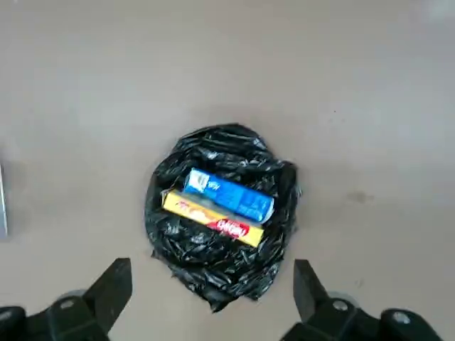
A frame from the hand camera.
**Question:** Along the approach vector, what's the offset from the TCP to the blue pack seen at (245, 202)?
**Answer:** Still 40.0 cm.

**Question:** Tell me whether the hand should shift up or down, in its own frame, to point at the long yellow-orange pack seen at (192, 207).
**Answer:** Shift down.

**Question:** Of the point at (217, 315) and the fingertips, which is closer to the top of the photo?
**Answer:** The fingertips are nearer the top of the photo than the point at (217, 315).

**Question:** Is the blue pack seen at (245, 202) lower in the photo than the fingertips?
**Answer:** No.

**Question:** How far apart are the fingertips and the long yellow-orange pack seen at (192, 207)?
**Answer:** 37.7 cm.

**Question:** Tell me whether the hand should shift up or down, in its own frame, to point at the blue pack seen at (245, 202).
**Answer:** Move the gripper down.

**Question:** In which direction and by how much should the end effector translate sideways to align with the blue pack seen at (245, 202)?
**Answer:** Close to 3.5 cm right.

